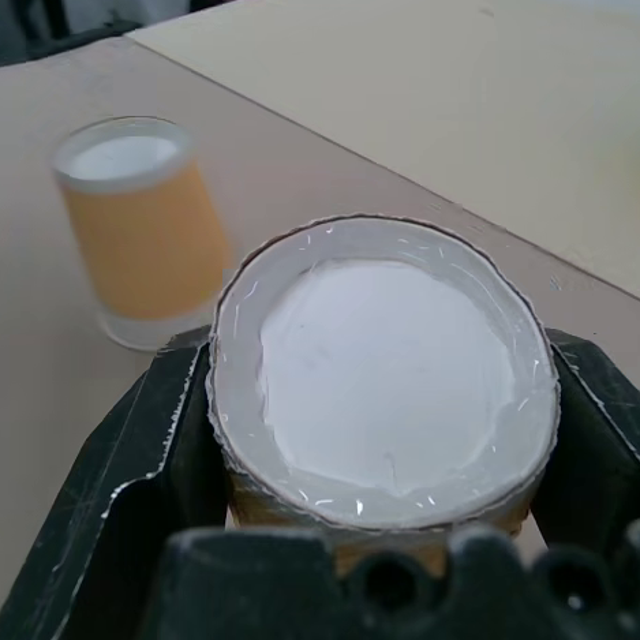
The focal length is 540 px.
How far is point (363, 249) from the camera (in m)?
0.089
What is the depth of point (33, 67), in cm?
53.0
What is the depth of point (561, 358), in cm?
7.6
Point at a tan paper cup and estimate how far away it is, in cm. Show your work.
Location: (384, 388)
Endpoints: (210, 408), (553, 367)
Apparent size = √((553 − 210)² + (408 − 367)²) = 345 px
Physical size ≈ 4.6 cm
Distance from the camera = focal length × physical size / apparent size = 540 × 4.6 / 345 = 7.2 cm
